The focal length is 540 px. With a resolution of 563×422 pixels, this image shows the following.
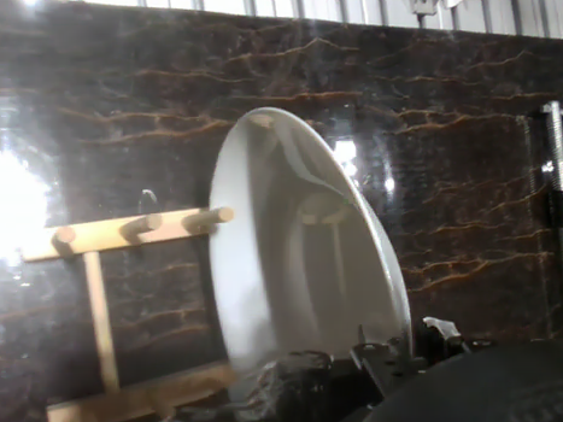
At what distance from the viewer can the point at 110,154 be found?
400 millimetres

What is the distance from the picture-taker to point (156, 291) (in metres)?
0.402

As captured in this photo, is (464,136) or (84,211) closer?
(84,211)

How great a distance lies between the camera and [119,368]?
386mm

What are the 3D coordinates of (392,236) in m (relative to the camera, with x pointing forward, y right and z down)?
(0.491, 0.101, 0.024)

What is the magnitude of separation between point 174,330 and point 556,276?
408mm

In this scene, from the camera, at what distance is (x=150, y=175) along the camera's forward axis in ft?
1.344

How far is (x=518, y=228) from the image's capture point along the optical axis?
1.825 ft

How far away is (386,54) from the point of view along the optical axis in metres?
0.512

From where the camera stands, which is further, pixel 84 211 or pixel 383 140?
pixel 383 140

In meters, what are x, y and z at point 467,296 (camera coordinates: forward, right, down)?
(0.518, 0.179, 0.082)

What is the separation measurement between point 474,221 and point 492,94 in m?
0.139

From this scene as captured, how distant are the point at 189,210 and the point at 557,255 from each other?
401 mm

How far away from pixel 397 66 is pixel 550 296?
0.951ft

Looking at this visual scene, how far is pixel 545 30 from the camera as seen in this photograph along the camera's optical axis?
60.9cm

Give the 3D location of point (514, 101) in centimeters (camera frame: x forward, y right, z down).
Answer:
(57.4, 24.9, -11.7)

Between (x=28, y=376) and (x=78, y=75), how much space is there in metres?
0.207

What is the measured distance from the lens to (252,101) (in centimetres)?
45.0

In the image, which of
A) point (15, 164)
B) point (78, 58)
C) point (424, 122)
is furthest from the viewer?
point (424, 122)

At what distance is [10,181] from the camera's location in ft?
1.223

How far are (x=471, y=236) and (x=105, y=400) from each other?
0.357 metres

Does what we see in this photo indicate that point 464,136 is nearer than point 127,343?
No

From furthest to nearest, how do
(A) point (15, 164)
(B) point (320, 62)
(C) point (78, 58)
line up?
(B) point (320, 62) → (C) point (78, 58) → (A) point (15, 164)
